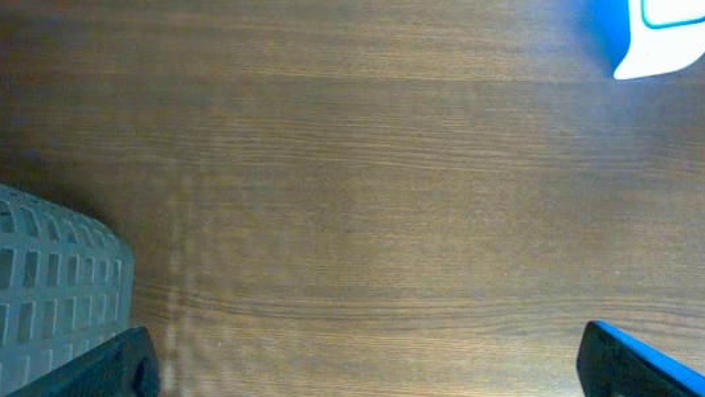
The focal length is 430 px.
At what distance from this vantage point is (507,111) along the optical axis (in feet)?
1.543

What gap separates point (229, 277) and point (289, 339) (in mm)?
91

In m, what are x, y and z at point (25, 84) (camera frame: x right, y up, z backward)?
(-0.388, 0.136, -0.522)

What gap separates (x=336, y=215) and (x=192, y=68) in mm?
245

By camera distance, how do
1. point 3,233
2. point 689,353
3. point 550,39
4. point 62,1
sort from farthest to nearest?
point 62,1 → point 550,39 → point 689,353 → point 3,233

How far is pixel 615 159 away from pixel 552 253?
0.415 ft

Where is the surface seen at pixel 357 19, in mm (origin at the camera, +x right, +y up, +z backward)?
(7, 211, -504)

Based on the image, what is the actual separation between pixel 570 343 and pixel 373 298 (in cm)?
20.4

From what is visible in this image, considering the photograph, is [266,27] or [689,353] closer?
[689,353]

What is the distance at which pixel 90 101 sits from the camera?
20.12 inches

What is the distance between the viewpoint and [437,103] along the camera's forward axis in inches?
18.82

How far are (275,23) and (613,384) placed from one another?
1.696 feet

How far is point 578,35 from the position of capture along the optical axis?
0.480 metres

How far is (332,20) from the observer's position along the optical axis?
19.94 inches

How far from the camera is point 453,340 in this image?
43.1cm

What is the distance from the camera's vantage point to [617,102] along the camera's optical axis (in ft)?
1.516

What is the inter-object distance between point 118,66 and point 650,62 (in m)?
0.598

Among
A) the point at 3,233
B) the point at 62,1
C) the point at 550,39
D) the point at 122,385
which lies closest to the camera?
the point at 122,385

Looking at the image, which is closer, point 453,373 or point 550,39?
point 453,373

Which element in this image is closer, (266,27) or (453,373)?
(453,373)

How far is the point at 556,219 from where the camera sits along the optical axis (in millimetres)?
445

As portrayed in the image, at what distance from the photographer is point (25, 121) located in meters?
0.513

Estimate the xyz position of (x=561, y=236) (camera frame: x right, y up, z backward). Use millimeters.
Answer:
(220, -40, -442)
